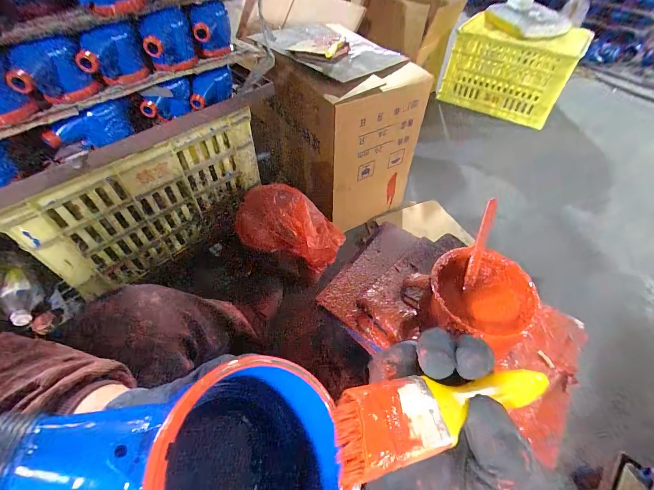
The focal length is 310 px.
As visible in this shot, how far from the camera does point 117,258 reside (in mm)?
685

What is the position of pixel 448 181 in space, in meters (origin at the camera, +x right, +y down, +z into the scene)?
(0.555, -0.291, 1.408)

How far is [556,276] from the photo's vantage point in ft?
3.522

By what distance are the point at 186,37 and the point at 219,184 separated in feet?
1.114

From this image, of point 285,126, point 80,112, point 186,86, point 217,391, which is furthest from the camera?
point 285,126

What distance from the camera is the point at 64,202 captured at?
0.544 meters

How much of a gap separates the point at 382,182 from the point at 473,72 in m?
1.638

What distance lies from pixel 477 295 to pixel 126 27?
0.658 metres

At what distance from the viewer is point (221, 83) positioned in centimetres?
64.3

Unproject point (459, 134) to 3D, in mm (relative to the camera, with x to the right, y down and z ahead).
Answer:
(621, -517, 1441)

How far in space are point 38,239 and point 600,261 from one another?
1495 millimetres

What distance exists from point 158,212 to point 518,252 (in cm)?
115.2

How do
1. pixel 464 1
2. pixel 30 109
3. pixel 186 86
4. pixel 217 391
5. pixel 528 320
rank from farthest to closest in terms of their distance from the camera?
pixel 464 1, pixel 186 86, pixel 30 109, pixel 528 320, pixel 217 391

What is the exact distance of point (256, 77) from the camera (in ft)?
2.656

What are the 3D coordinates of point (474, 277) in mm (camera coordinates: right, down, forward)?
(220, 49, 459)

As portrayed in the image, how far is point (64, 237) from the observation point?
57.0cm

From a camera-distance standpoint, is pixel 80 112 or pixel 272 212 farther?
pixel 272 212

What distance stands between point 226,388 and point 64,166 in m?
0.554

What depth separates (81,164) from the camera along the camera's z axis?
531mm

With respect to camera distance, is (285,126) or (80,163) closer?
(80,163)

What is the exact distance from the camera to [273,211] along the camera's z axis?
2.235 ft

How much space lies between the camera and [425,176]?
1431mm

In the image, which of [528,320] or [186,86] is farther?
[186,86]
